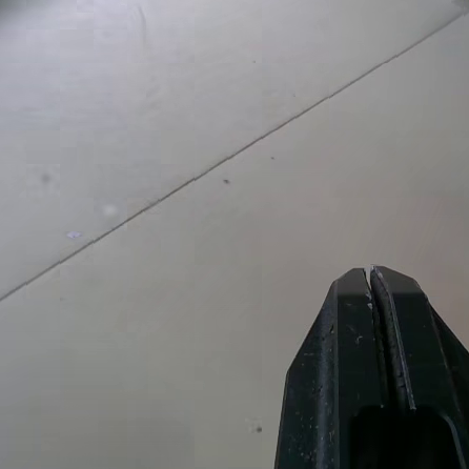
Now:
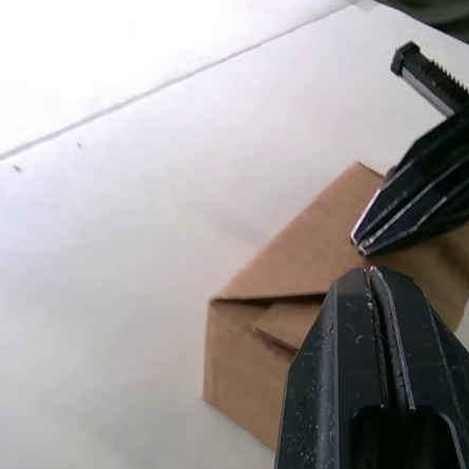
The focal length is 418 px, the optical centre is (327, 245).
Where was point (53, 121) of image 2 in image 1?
[248, 127]
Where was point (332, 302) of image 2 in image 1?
on the gripper
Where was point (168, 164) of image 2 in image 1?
[361, 180]
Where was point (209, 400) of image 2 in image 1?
out of view
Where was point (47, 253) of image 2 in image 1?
[280, 275]
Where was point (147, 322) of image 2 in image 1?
hidden
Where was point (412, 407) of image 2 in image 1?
on the gripper
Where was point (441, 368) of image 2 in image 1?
on the gripper
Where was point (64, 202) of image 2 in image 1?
[279, 218]
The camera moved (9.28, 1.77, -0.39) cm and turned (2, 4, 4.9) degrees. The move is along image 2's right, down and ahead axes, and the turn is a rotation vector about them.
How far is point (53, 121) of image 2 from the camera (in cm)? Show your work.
Same point in image 1: (248, 127)
Lens distortion: small
Corrected for the turn = (248, 127) rotated by (-2, -4, -4.9) degrees = (209, 149)
Disparity in x = 209 - 53 = 156 px
Pixels from centre = 209 - 327 = -118 px
Depth = (focal length × move right - pixels from centre × move ahead) / disparity = (418 × 9.28 - (-118) × (-0.39)) / 156 = (3879.04 - 46.02) / 156 = 3833.02 / 156 = 24.6 cm
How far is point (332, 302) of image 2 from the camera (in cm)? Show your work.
Same point in image 1: it moves with the camera, so can't triangulate
Depth ≈ 7.7 cm
